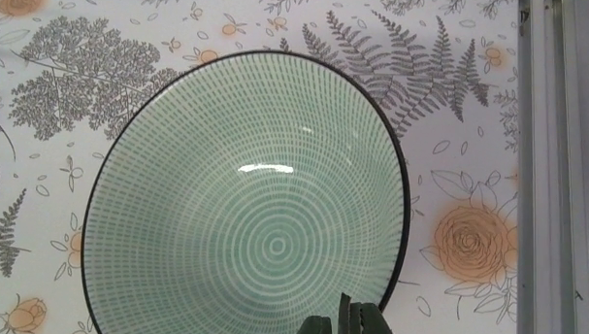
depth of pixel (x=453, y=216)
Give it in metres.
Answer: approximately 0.224 m
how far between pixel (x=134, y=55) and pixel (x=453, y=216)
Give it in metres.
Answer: approximately 0.221 m
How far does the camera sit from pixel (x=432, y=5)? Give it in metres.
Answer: approximately 0.279 m
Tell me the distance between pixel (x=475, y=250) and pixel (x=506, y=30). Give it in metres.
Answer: approximately 0.150 m
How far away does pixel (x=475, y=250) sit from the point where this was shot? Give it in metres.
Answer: approximately 0.216 m
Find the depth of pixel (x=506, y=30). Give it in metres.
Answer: approximately 0.268 m
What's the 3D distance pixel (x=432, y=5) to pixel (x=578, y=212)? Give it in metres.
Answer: approximately 0.166 m
